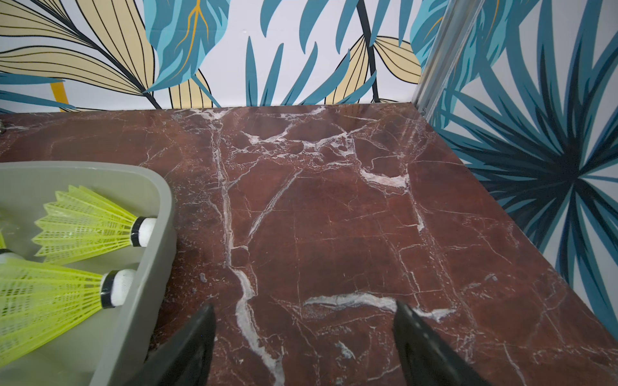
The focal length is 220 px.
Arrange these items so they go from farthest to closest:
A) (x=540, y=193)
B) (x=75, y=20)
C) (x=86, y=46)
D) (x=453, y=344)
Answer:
(x=86, y=46), (x=75, y=20), (x=540, y=193), (x=453, y=344)

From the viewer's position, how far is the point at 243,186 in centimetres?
27.3

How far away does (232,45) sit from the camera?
14.36 inches

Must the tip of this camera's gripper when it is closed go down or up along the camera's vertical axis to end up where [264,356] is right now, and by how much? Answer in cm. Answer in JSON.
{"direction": "down", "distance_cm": 6.7}

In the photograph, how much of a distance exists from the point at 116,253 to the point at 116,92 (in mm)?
328

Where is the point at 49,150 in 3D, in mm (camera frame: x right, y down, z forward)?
(-357, -53, 304)

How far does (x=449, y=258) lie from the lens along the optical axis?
0.727ft

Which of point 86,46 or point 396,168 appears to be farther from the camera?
point 86,46

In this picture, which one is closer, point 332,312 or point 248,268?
point 332,312

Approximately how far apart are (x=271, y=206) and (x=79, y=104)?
43.0 cm

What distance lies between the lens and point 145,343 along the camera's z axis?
142 mm

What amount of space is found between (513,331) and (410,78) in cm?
41.5

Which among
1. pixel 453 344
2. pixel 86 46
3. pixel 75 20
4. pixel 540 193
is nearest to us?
pixel 453 344

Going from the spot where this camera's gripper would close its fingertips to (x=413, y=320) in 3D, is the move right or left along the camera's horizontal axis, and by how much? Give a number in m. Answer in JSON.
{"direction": "right", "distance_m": 0.040}

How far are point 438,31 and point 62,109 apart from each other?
694 mm

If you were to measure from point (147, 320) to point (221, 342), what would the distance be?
0.184 feet

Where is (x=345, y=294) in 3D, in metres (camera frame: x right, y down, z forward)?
(0.037, 0.087, 0.195)

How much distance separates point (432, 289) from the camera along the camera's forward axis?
20.1cm

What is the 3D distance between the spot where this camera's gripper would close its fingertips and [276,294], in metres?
0.107

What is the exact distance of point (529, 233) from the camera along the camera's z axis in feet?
0.952

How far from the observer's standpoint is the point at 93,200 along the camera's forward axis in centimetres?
18.9

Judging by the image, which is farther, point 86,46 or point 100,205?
point 86,46

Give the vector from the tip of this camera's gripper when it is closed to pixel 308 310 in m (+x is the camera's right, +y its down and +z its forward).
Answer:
(0.003, 0.045, 0.091)

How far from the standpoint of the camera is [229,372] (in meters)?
0.158

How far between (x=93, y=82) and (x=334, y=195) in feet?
1.483

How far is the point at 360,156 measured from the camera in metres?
0.320

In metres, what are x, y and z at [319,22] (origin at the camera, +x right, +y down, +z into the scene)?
(0.026, -0.260, 0.360)
